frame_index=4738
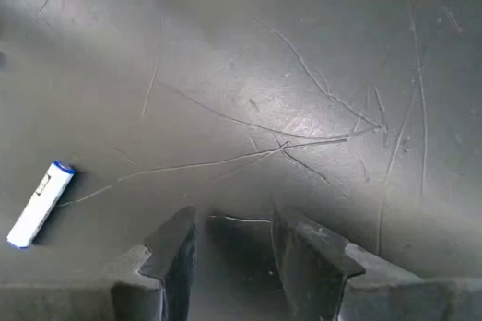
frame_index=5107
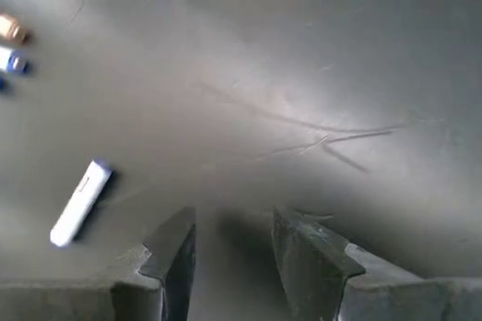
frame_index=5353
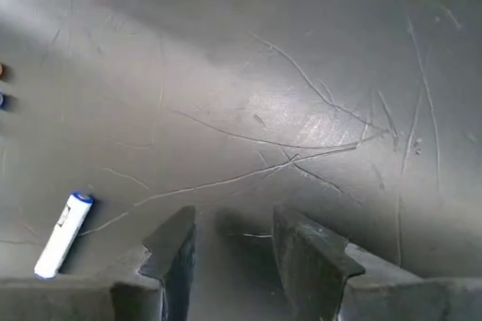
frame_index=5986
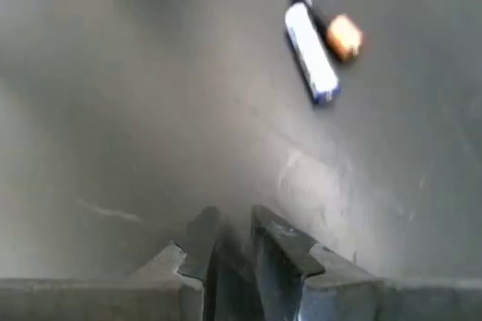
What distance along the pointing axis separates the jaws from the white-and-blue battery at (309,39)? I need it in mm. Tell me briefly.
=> 40 millimeters more.
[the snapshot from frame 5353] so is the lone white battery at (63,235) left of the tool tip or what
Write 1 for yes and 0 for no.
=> 1
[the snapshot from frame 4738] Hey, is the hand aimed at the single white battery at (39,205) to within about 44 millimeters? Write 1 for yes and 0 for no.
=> 0
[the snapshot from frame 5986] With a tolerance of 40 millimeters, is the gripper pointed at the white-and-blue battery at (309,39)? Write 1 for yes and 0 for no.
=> 0
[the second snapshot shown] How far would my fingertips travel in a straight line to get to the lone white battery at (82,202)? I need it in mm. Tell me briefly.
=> About 72 millimeters.
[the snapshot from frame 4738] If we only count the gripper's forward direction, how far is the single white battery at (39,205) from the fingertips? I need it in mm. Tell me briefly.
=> Approximately 23 millimeters.
